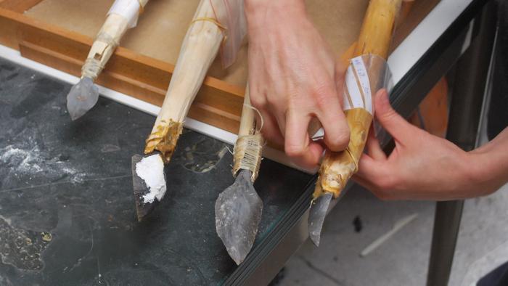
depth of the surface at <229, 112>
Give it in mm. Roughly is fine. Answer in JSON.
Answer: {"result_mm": 941}
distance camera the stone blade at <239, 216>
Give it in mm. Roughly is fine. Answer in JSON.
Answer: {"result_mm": 800}
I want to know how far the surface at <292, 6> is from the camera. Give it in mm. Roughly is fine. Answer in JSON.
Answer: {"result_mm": 890}
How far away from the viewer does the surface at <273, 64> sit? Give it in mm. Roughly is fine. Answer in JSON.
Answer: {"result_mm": 861}
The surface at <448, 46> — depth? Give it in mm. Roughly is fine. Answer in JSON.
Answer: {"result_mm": 1048}
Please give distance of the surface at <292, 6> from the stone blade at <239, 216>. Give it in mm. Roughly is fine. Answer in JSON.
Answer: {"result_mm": 219}
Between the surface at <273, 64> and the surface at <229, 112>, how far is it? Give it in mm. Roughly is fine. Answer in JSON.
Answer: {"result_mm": 100}
